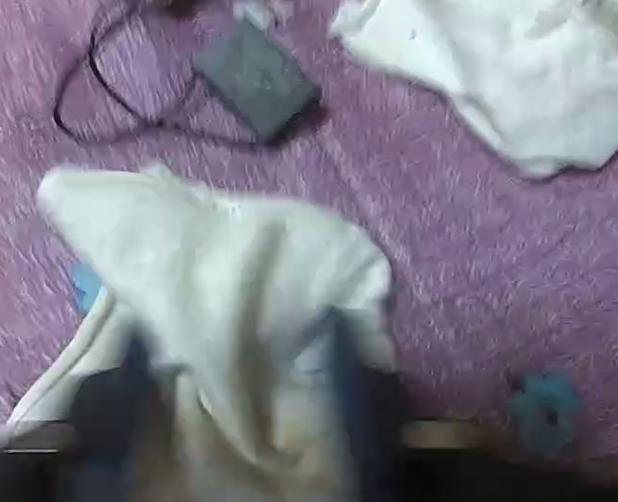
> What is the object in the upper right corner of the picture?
A white cloth.
> How far would I have to move to get from the spot at column 48, row 22 to the white cloth @ column 230, row 293 in a straight line?
13.0 cm
> Which of these is closer to the viewer: the spot at column 127, row 50 or the white cloth @ column 230, row 293?
the white cloth @ column 230, row 293
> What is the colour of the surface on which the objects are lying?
The surface is purple.
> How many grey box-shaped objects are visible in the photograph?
There is one grey box-shaped object visible.
